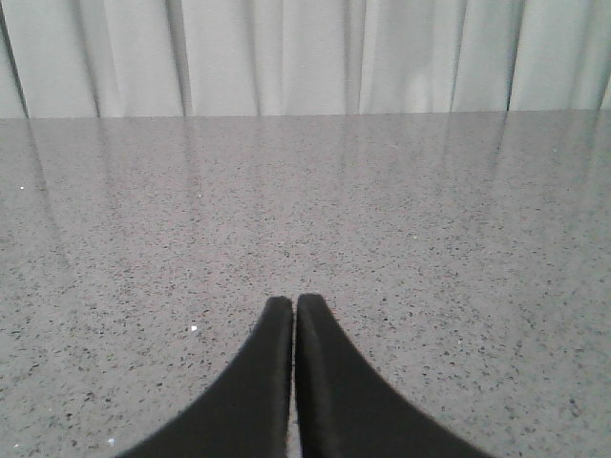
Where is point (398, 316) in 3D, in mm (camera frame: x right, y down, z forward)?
(61, 61, 270)

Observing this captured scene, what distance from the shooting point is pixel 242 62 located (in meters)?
0.668

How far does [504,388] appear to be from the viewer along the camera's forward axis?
0.222 m

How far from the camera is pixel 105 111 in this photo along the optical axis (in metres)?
0.691

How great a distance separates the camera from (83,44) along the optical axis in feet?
2.137

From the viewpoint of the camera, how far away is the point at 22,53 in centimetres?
65.4

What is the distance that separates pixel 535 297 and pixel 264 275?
0.167 m

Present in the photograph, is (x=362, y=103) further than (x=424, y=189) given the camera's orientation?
Yes

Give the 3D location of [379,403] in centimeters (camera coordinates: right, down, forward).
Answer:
(1.3, 2.9, 7.1)

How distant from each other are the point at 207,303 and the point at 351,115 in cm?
46.7

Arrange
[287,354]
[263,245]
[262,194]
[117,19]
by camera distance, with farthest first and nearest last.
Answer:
[117,19] > [262,194] > [263,245] > [287,354]

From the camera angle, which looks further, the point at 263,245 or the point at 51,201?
the point at 51,201

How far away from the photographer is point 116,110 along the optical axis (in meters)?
0.691

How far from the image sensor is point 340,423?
65mm

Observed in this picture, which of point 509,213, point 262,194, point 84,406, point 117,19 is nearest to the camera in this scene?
point 84,406

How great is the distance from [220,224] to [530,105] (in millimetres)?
547

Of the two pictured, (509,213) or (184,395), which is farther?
(509,213)

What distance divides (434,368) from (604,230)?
8.58 inches

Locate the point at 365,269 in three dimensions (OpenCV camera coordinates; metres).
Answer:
(0.049, 0.040, 0.315)

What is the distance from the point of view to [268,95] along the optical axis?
0.691m

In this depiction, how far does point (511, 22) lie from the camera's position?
65.7 centimetres

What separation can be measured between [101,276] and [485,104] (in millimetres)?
601

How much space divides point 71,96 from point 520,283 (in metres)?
0.635
